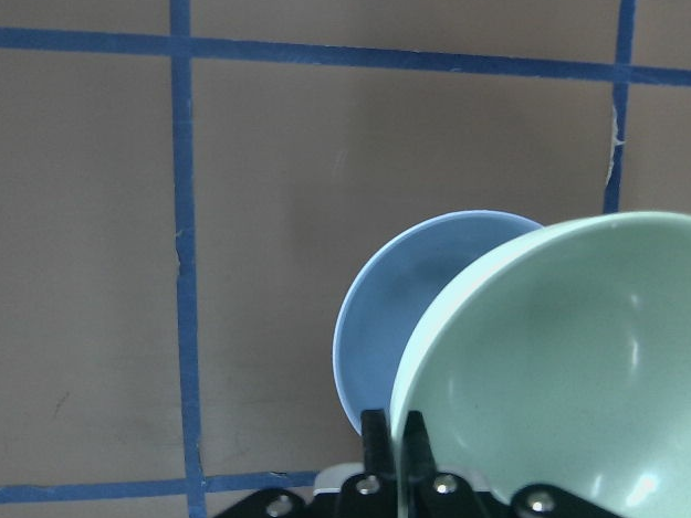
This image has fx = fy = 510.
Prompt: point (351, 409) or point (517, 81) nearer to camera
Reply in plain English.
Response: Point (351, 409) is closest.

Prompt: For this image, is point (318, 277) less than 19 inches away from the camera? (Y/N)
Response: Y

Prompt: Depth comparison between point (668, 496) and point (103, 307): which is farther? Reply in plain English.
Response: Point (103, 307) sits farther back.

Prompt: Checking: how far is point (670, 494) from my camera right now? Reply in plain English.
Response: Somewhere near 7.0 inches.

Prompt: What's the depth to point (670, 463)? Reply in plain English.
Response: Its depth is about 7.1 inches.

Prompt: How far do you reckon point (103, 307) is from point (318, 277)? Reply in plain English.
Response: I get 4.6 inches.

